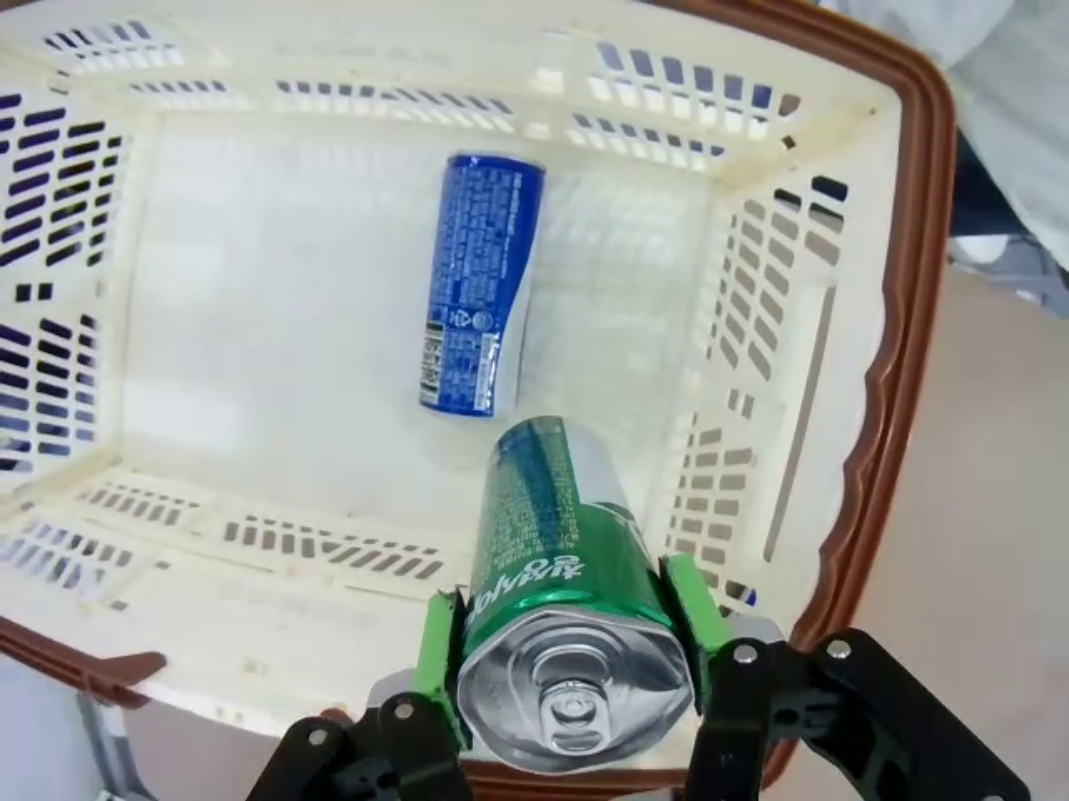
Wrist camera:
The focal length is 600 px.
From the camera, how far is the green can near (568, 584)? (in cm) 11.0 cm.
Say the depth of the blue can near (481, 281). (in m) 0.284 m.
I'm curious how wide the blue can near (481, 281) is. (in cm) 4.4 cm.
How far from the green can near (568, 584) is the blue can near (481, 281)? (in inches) 7.9 in.
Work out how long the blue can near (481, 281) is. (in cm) 12.8 cm.
